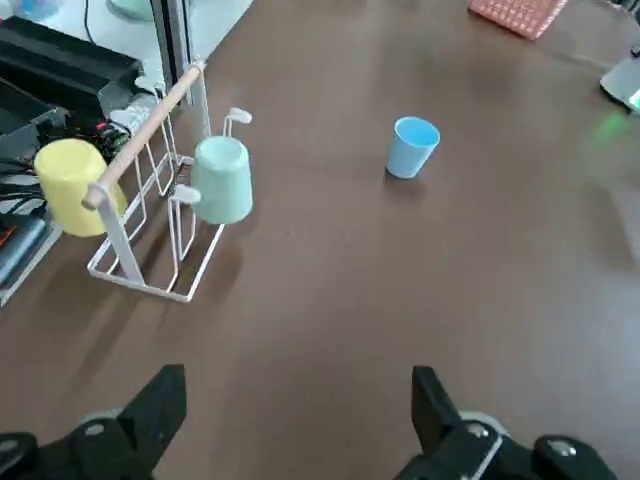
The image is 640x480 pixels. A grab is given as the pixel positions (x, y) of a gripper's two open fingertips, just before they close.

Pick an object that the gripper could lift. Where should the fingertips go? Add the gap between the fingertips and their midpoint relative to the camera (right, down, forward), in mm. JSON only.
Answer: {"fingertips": [[387, 134], [435, 155]], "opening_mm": 90, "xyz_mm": [152, -171, 661]}

